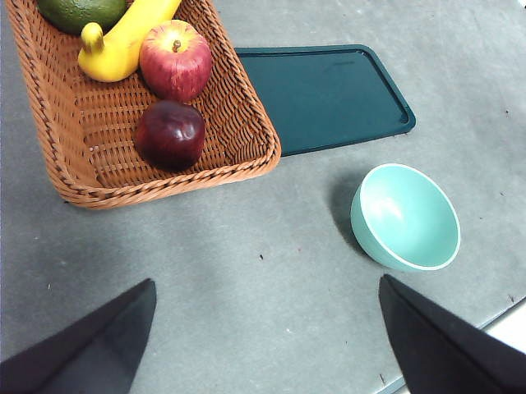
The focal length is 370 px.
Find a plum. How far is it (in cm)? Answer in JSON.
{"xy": [170, 134], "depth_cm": 32.2}
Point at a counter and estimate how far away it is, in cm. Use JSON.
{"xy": [246, 311], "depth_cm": 33.8}
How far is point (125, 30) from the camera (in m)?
0.364
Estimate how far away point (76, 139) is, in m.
0.331
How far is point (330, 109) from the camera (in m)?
0.497
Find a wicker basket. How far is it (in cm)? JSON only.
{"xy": [246, 130], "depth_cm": 37.8}
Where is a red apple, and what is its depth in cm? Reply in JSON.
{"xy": [175, 59], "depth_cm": 35.0}
